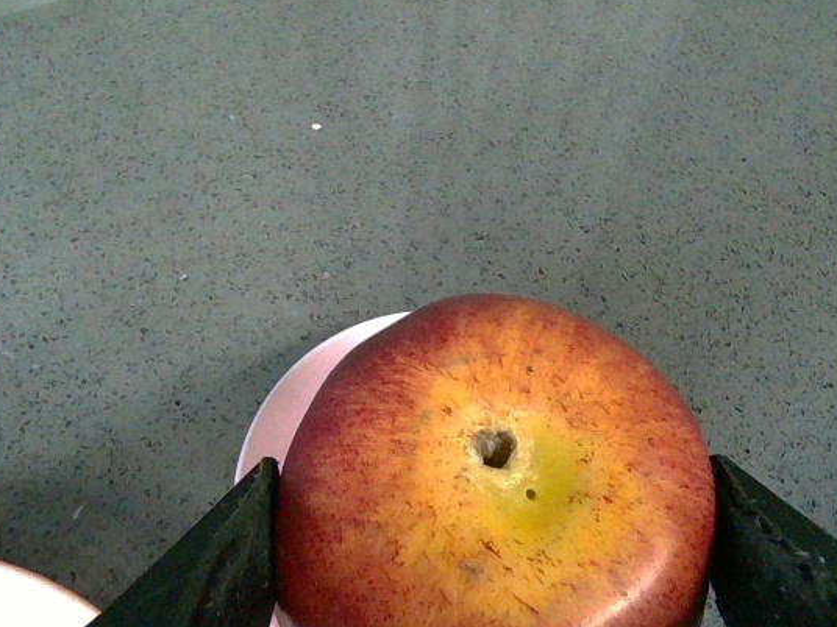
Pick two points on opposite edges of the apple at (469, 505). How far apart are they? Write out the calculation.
Physical span ≈ 6.1 cm
Endpoints: (278, 505), (714, 505)
Apparent span = 714 - 278 = 436 px
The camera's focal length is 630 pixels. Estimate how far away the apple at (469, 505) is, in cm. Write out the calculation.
Distance = focal length · physical span / apparent span = 630 · 6.1 / 436 = 8.8 cm
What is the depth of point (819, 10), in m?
0.409
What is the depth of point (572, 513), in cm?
8.1
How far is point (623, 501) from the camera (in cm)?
8.2
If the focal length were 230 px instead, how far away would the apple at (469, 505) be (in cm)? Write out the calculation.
Distance = focal length · physical span / apparent span = 230 · 6.1 / 436 = 3.2 cm
